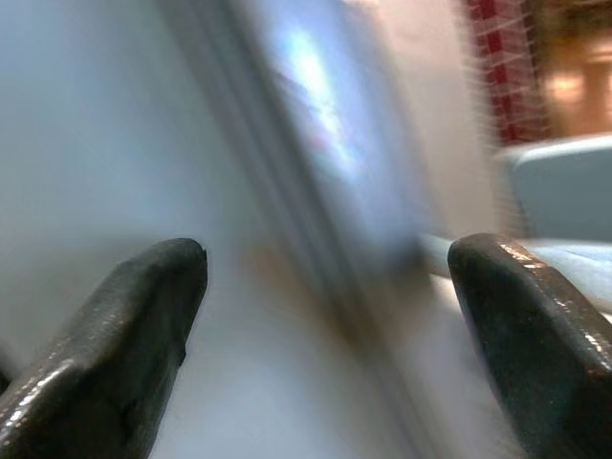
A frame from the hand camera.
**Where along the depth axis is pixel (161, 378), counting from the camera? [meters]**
It's roughly 0.075 m from the lens.

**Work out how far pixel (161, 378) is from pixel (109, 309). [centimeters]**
Around 2.0 cm, point to point.

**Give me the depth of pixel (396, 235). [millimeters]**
99 mm from the camera.

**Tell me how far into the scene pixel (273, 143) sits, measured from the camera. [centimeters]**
9.1 cm from the camera.

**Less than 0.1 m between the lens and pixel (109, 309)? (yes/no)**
yes

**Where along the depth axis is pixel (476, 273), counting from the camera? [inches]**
That's 3.3 in.

